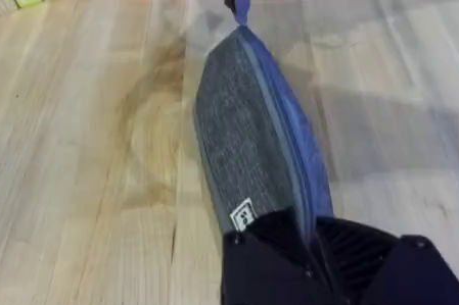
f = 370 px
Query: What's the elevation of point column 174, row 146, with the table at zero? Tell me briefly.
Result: It's 0 millimeters up.
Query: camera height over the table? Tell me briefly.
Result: The camera is at 270 millimeters.
